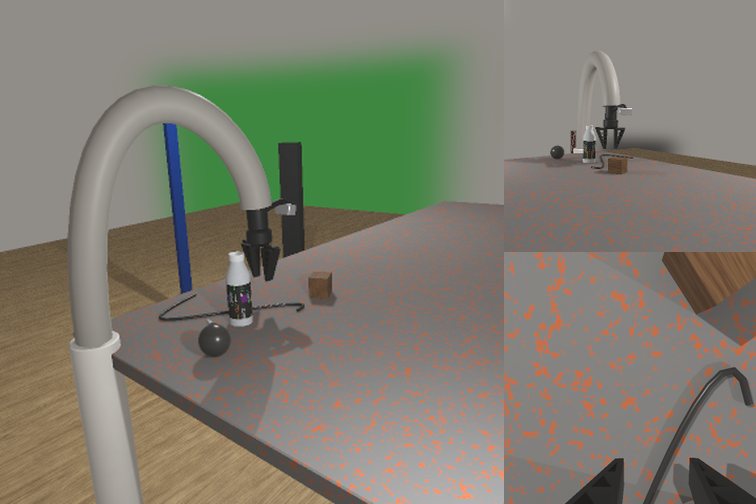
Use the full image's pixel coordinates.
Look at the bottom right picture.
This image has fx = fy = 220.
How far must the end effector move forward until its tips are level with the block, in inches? 0.7 inches.
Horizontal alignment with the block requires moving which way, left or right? Right.
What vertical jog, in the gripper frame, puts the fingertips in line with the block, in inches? Up: 4.6 inches.
